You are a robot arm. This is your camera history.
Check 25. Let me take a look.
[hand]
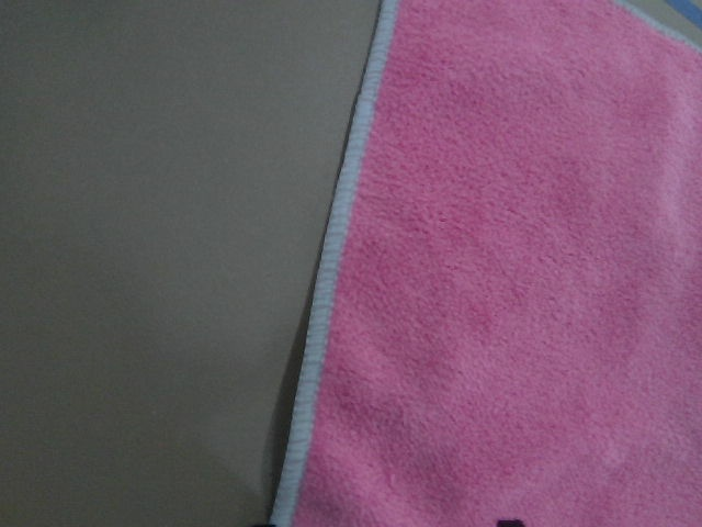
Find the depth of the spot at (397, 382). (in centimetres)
about 16.8 centimetres
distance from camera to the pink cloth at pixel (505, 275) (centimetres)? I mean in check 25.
about 18.6 centimetres
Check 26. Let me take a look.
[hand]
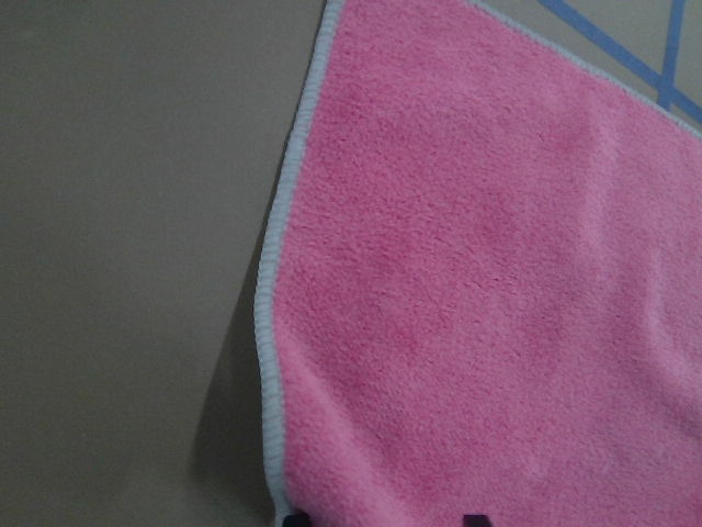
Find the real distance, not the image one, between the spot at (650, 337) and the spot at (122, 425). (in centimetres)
about 22.6 centimetres
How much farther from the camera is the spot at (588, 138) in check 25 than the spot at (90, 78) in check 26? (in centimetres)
4.2 centimetres
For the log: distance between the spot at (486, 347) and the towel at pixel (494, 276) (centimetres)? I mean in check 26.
about 2.9 centimetres
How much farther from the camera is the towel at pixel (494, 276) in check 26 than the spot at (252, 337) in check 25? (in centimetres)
5.5 centimetres
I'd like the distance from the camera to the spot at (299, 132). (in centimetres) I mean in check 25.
about 16.6 centimetres
